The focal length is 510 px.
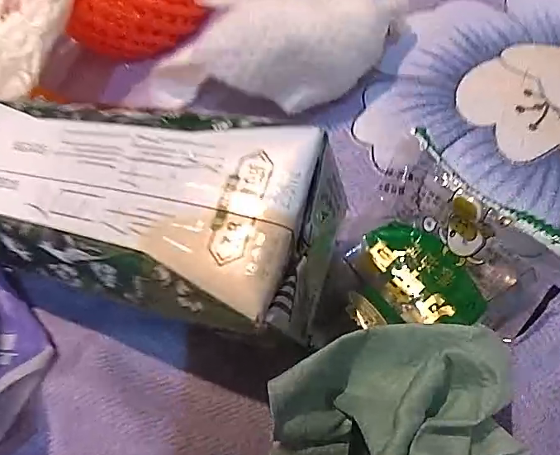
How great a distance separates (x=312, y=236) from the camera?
0.355ft

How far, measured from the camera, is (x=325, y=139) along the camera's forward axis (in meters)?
0.108

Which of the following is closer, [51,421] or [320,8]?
[51,421]

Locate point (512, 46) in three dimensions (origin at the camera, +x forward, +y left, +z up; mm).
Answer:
(167, -82, 70)

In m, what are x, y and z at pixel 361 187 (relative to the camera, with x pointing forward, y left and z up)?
(0.152, -0.024, 0.012)

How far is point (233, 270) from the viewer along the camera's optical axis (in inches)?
3.88

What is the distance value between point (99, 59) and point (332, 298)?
17.5 centimetres

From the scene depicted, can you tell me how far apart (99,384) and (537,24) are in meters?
0.197

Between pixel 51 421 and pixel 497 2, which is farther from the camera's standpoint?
pixel 497 2

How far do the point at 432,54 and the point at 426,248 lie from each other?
3.48 inches

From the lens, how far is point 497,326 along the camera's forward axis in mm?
117

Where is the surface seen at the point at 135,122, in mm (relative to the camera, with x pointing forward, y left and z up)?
(120, 36, 26)

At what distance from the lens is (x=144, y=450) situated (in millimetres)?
120

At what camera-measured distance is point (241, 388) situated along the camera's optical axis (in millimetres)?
125

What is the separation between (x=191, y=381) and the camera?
0.129 meters

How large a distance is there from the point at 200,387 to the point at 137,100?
0.126 meters

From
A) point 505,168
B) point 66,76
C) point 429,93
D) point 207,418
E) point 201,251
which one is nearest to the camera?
point 201,251

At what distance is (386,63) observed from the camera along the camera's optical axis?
0.583ft

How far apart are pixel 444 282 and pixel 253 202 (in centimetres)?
5.1

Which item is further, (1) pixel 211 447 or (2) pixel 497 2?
(2) pixel 497 2

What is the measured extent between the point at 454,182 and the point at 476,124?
0.136 ft

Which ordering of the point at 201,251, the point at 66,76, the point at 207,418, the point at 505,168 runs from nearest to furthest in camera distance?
the point at 201,251 → the point at 207,418 → the point at 505,168 → the point at 66,76

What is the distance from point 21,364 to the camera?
0.136 meters
